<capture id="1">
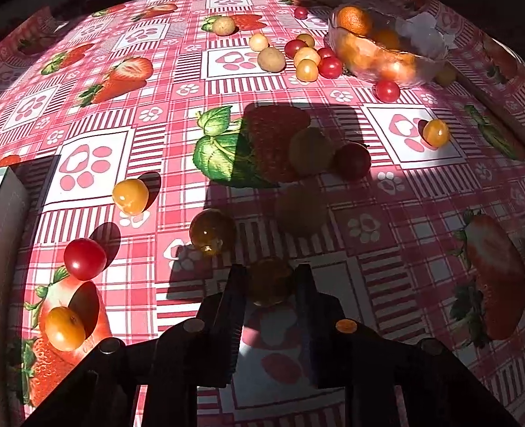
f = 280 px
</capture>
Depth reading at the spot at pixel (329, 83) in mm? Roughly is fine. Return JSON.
{"estimate_mm": 221}
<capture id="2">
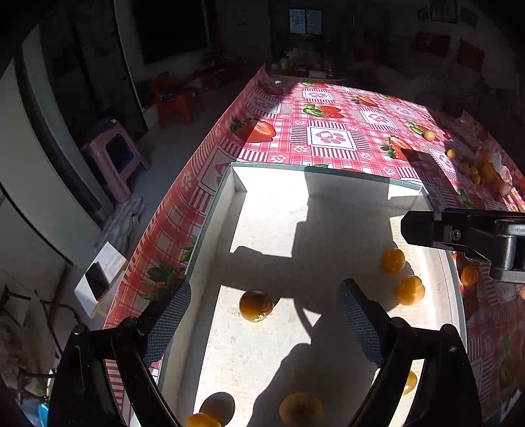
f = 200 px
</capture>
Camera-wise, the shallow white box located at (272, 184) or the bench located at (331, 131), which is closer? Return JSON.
{"estimate": "shallow white box"}
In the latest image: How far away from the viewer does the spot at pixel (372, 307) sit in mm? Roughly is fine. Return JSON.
{"estimate_mm": 77}
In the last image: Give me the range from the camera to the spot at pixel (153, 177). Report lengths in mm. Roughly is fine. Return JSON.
{"estimate_mm": 1153}
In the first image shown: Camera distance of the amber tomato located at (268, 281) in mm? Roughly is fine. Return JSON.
{"estimate_mm": 114}
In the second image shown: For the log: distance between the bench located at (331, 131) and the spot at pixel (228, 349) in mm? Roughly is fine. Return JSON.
{"estimate_mm": 328}
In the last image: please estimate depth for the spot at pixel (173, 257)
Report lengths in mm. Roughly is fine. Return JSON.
{"estimate_mm": 151}
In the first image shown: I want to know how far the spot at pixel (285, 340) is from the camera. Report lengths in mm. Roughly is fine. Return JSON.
{"estimate_mm": 114}
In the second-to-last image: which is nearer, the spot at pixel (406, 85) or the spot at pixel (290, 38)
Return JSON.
{"estimate": "spot at pixel (406, 85)"}
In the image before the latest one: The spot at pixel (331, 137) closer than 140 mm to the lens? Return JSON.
{"estimate": false}
